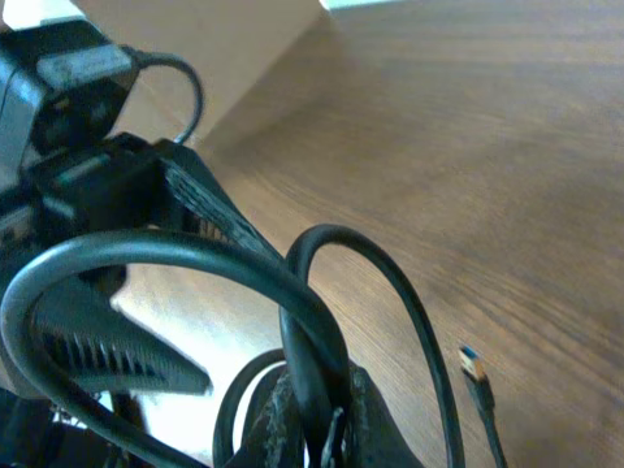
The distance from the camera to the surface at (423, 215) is 16 inches.
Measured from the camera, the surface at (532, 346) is 11 inches away.
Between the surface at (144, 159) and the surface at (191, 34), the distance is 30 inches.
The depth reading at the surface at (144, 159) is 8 inches.
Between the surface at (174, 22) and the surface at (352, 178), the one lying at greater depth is the surface at (174, 22).
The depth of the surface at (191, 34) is 34 inches.
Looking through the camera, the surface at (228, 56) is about 35 inches away.
